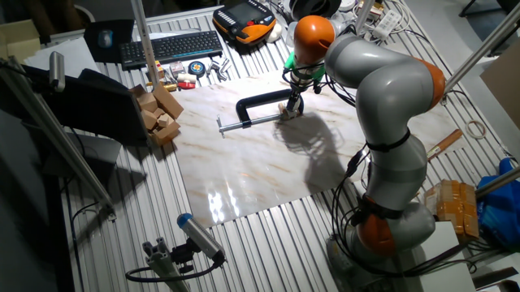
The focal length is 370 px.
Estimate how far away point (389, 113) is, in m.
0.821
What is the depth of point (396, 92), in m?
0.807
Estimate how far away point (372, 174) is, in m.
0.957
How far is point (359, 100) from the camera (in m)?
0.852
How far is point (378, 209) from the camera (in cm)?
93.8
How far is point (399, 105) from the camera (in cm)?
81.5
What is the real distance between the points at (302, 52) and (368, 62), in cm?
27.2
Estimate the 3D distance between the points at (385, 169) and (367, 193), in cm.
9.5
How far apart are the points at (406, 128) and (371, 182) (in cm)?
17.8
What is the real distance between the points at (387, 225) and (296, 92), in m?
0.629
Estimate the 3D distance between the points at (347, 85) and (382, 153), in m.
0.223
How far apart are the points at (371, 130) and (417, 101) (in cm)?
11.6
